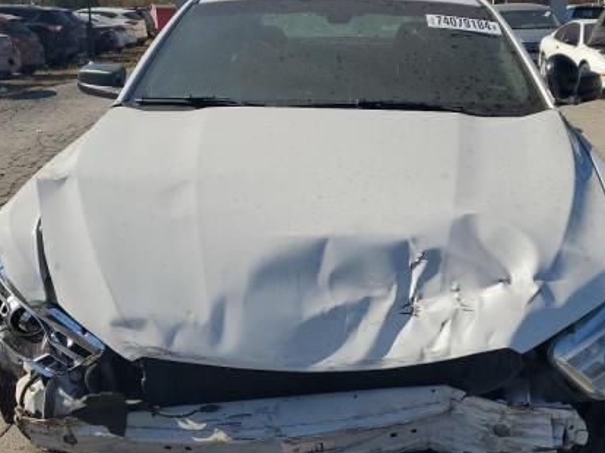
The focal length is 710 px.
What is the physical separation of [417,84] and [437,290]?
1473 millimetres

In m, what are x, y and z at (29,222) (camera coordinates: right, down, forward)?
(-0.82, -0.01, 2.18)

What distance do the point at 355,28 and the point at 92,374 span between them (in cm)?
224

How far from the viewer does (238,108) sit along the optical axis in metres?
2.92

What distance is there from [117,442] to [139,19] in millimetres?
36278

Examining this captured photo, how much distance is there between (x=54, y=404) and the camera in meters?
1.80

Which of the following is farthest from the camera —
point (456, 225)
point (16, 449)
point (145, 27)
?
point (145, 27)

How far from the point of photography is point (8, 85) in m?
14.9

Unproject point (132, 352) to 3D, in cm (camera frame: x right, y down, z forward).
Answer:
(-43, 32, 181)

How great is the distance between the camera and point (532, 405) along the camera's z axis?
1.77 m

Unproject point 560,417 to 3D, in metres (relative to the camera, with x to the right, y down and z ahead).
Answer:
(0.64, 0.47, 1.75)

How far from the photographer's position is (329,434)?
1.68 meters

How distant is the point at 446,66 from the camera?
3225 millimetres

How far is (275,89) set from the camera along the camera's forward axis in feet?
10.1

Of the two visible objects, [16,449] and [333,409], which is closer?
[333,409]

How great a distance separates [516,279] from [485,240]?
0.17 metres

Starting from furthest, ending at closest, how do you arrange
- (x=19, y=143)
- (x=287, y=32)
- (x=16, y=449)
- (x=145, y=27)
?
(x=145, y=27)
(x=19, y=143)
(x=287, y=32)
(x=16, y=449)

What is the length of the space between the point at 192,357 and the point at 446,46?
2.17 m

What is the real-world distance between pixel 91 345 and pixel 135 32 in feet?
89.3

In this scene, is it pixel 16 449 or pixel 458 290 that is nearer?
pixel 458 290

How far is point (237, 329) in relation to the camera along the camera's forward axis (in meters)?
1.80

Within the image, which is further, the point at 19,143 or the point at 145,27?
the point at 145,27

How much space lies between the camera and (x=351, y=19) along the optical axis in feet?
11.4
